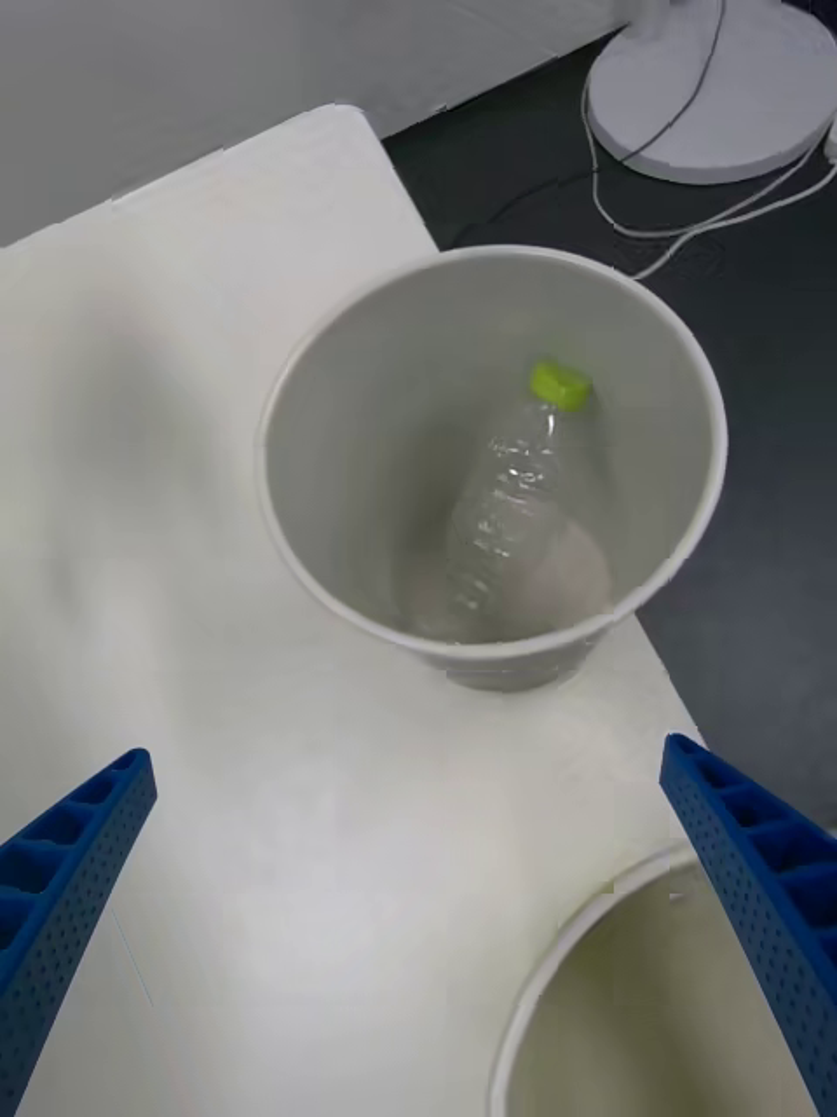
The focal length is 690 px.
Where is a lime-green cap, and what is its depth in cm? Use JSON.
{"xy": [567, 390], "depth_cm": 37.5}
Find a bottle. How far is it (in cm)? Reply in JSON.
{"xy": [513, 545], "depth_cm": 49.2}
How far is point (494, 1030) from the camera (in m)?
0.422
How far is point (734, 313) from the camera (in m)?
1.457
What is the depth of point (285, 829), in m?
0.487
